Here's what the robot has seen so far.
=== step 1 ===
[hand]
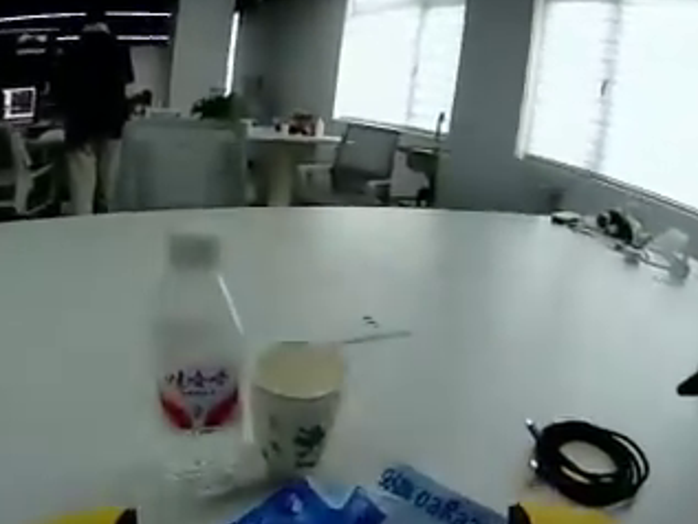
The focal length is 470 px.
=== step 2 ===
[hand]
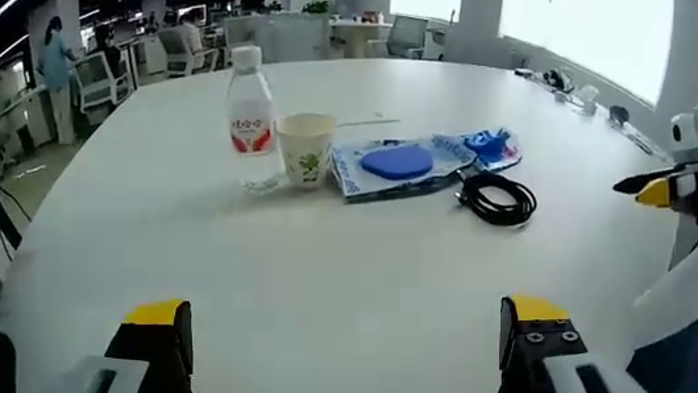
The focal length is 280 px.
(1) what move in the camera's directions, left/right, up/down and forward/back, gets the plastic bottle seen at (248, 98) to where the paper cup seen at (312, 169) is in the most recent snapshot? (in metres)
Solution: right by 0.062, down by 0.072 and forward by 0.065
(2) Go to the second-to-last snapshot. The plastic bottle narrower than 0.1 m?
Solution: Yes.
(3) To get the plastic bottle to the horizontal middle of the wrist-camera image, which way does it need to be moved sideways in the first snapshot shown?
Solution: right
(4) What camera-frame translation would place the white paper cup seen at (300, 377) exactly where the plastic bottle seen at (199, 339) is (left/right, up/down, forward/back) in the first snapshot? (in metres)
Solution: left by 0.051, up by 0.028 and back by 0.057
